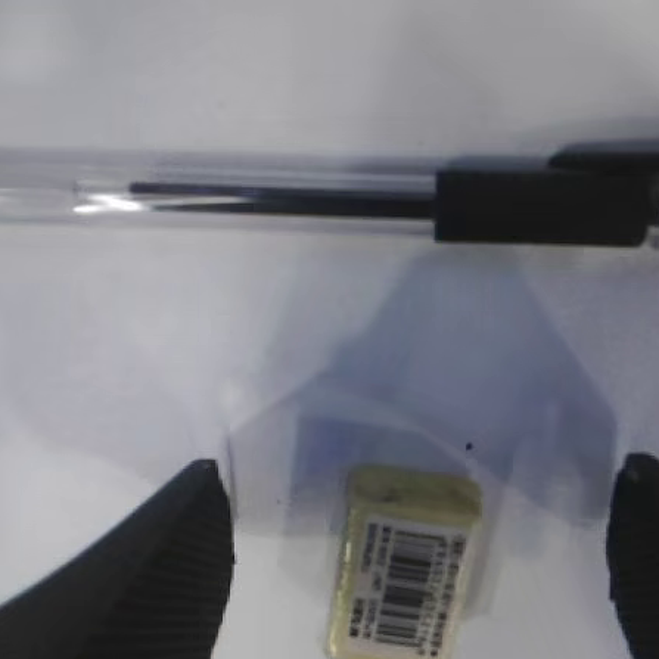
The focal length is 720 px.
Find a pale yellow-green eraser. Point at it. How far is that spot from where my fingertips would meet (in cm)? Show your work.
Where the fingertips would meet: pixel (414, 476), depth ≈ 12.1 cm
Pale yellow-green eraser: pixel (407, 552), depth ≈ 11.6 cm
Ahead = object depth − fingertip depth = 11.6 − 12.1 = -0.5 cm
Right of the fingertips ≈ -0.1 cm
Down from the fingertips ≈ 1.1 cm
Total distance = √(ahead² + right² + down²) = √((-0.5)² + (-0.1)² + 1.1²) = 1.2 cm
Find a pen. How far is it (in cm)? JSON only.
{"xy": [611, 199], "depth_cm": 10.1}
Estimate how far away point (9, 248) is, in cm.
11.2
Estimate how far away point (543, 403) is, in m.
0.120
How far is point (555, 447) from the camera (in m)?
0.123
